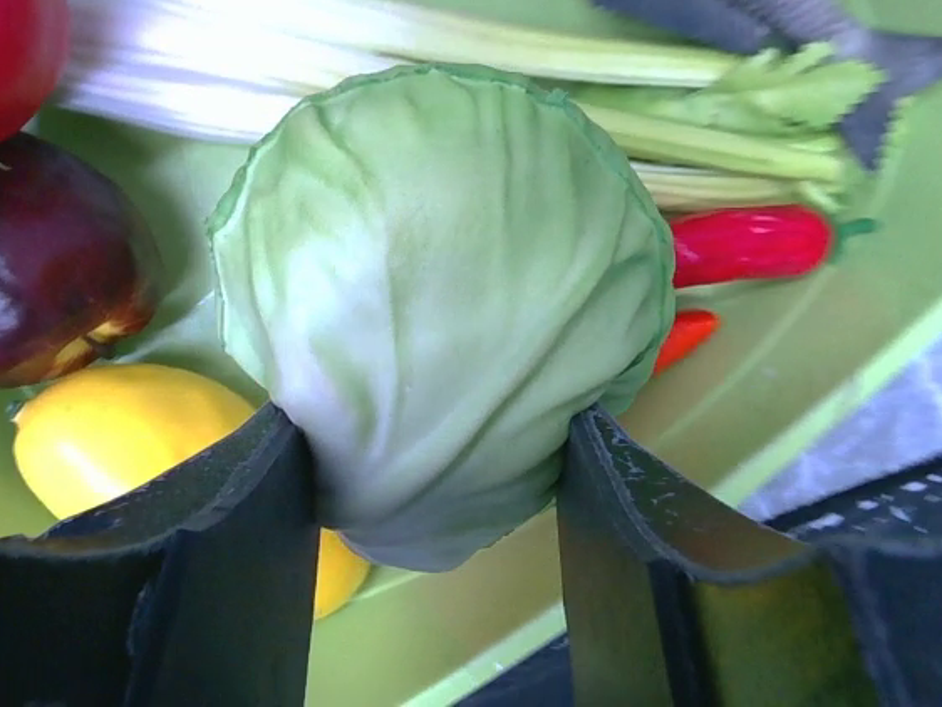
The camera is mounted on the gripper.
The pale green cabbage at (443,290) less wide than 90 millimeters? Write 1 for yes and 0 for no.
1
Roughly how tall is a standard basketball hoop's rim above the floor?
About 3 metres (10 feet)
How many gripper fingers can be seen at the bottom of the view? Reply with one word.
Two
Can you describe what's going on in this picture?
A gripper with two dark fingers is holding or reaching around a round leafy item above a green container. Other colorful produce-like items lie in the container, including something yellow, something dark purple and some long pale stalks. A bit of grey surface shows beyond the container's edge.
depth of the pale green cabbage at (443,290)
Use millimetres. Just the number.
111
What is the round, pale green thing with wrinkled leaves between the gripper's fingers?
A cabbage, probably a toy
